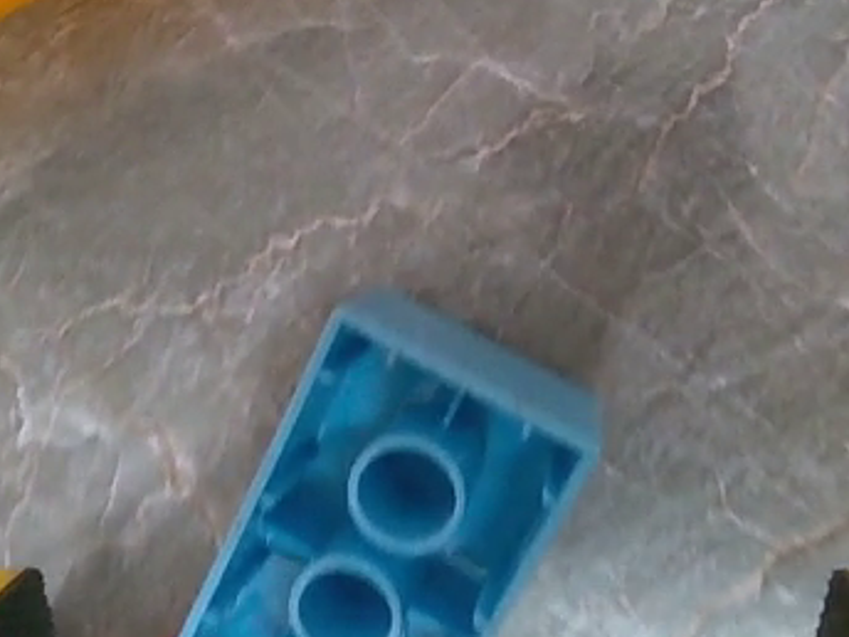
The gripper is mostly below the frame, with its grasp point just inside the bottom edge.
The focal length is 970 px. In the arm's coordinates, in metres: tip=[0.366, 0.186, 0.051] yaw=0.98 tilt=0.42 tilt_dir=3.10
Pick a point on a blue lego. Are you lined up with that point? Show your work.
Blue lego: pixel (428, 457)
Going straight down, the gripper lands at: (462, 556)
Error right in the picture: about -0.004 m
Error up in the picture: about 0.010 m
Picture right, in the arm's axes = (cos(yaw), sin(yaw)) = (cos(0.98), sin(0.98)) = (0.557, 0.830)
Picture up, in the arm's axes = (-sin(yaw), cos(yaw)) = (-0.830, 0.557)
Move = error right * picture right + error up * picture up = -0.004 * (0.557, 0.830) + 0.010 * (-0.830, 0.557) = (-0.011, 0.002) m
New position = tip + move = (0.366, 0.186) + (-0.011, 0.002) = (0.355, 0.188) m
Length of the move = sqrt((-0.011)^2 + 0.002^2) = 0.011 m
Lined up (within 0.02 m)? 0.011 < 0.02, so yes
